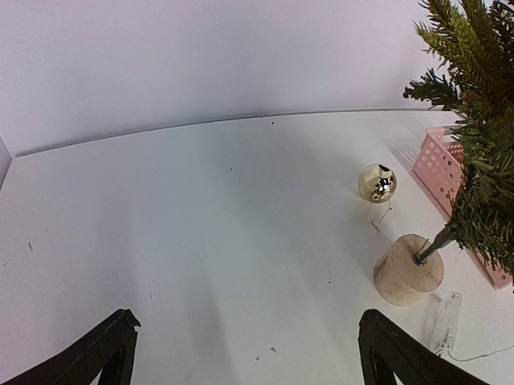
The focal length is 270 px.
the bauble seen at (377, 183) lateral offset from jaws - Right: 17.2 cm.
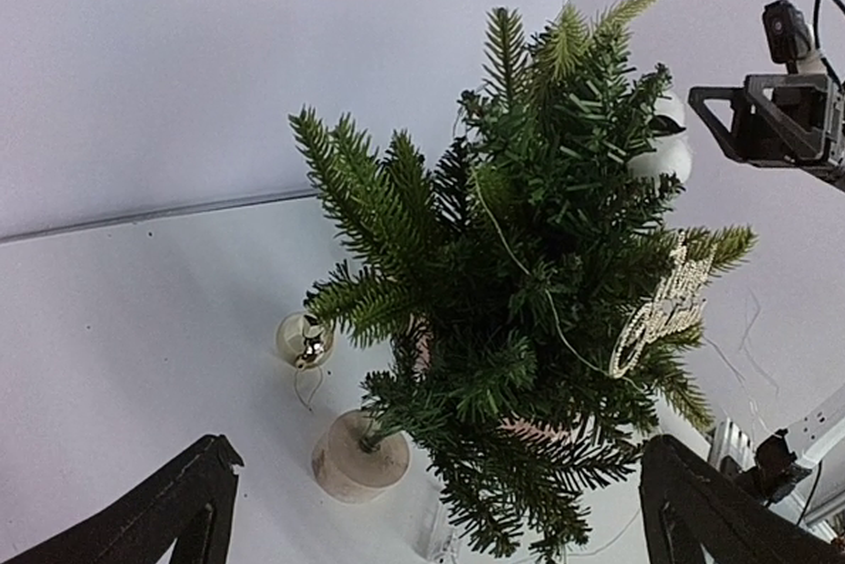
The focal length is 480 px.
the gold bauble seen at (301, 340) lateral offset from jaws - Left: 13.2 cm.
